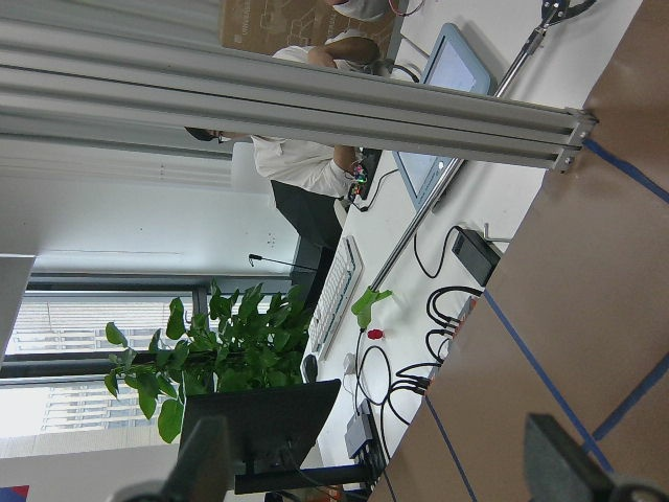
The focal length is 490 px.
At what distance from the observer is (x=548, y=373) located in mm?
571

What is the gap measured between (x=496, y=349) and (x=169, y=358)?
2.56 meters

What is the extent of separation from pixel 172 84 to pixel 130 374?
2795 mm

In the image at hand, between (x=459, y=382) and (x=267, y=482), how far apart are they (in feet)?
1.93

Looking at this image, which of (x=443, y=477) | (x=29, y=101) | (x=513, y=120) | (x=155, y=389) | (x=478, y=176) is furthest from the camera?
(x=155, y=389)

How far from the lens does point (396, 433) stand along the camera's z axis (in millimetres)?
1054

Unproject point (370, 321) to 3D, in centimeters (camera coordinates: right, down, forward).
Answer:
(8.6, 17.9, 123.0)

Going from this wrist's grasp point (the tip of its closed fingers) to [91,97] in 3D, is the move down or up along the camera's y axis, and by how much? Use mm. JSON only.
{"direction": "up", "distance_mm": 176}

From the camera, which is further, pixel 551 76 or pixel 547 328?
pixel 551 76

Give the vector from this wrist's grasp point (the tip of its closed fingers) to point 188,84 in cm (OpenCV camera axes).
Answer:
(-12.9, -19.0, 22.5)

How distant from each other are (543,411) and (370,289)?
506 mm

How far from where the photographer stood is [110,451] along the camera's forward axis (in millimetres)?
2436

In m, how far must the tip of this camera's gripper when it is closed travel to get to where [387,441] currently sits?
1.01

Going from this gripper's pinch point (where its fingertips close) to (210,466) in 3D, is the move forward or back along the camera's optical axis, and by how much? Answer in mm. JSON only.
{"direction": "back", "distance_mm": 33}

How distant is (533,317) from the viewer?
0.59 metres

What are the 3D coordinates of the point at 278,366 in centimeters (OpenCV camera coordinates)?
(-35.2, 69.9, 294.3)

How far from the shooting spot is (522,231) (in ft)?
2.02

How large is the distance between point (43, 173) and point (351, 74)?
3.55 meters

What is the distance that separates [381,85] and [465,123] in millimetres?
98

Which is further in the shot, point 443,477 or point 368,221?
point 368,221

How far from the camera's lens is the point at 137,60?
0.37 metres

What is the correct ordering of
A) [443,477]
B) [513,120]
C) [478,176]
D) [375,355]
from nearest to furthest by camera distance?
[513,120], [443,477], [478,176], [375,355]

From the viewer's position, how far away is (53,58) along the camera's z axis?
35.2cm

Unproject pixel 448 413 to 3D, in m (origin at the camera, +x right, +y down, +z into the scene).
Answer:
(0.175, 0.254, 0.759)

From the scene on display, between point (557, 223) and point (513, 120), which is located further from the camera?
point (557, 223)

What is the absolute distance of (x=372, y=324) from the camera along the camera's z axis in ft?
3.98

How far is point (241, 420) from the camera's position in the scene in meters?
1.00
